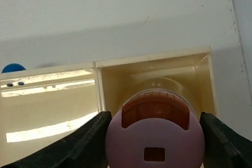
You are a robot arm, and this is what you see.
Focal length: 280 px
How far is the fingertip position from the pink-capped jar at x=154, y=159? I'd put it at 1.3 in.
